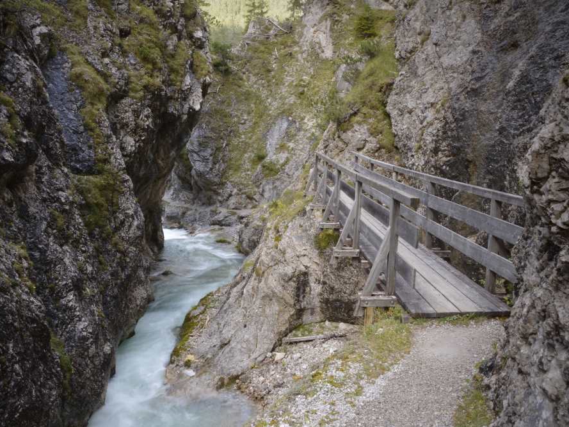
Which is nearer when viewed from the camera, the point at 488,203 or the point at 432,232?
the point at 432,232

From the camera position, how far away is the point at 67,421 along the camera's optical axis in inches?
293

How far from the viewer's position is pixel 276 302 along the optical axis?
399 inches

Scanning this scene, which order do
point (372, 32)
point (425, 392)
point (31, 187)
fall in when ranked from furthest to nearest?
point (372, 32) > point (31, 187) > point (425, 392)

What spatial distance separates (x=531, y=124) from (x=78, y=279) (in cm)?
997

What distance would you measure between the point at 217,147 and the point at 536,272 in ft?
122

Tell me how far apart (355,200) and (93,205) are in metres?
7.23

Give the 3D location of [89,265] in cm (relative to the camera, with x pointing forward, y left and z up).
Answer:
(930, 474, -128)

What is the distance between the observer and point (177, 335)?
13.2 m

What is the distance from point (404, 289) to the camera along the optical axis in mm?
5781

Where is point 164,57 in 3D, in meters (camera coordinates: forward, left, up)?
(16.31, 5.11, 6.66)

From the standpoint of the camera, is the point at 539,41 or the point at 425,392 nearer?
the point at 425,392

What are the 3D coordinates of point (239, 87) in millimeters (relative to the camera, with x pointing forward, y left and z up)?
(42287, 5041, 14088)

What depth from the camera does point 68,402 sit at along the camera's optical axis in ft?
24.1

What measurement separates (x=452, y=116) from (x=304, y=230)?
5055 mm

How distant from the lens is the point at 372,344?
5826mm

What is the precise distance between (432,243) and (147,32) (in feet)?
46.4

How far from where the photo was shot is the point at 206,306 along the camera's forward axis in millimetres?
14183

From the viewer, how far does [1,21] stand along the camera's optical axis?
8132 mm

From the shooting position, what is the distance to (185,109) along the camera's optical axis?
17.9 meters

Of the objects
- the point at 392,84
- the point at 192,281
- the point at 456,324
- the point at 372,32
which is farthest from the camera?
the point at 372,32

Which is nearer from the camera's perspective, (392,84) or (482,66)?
(482,66)

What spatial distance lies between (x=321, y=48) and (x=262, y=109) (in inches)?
344
